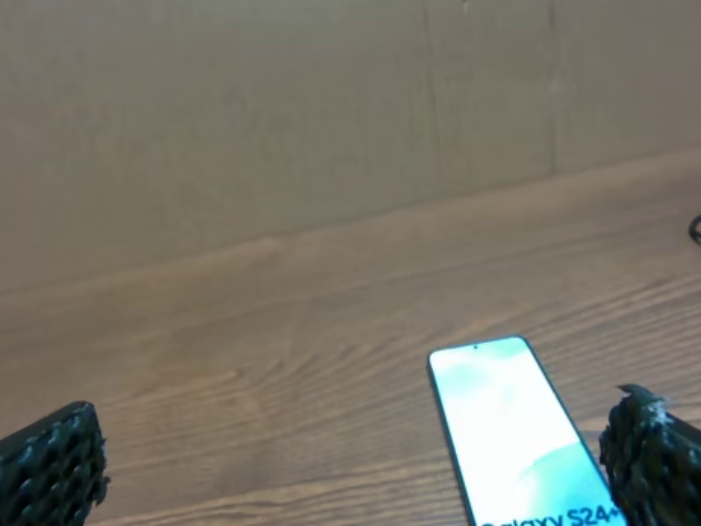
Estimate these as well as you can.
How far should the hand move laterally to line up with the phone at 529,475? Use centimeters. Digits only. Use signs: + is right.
10.7
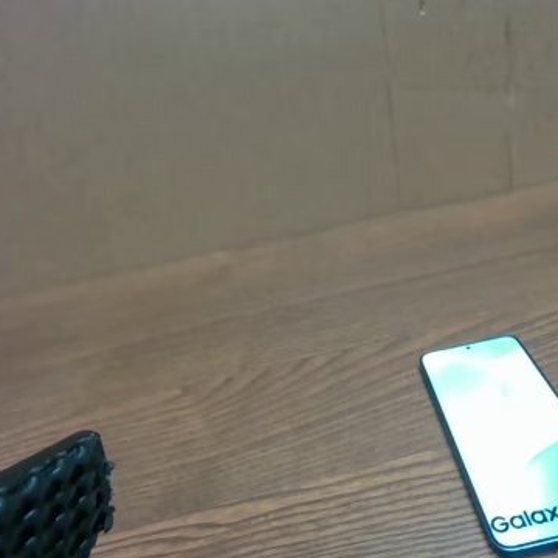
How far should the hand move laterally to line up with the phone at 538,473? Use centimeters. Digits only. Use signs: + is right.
10.3
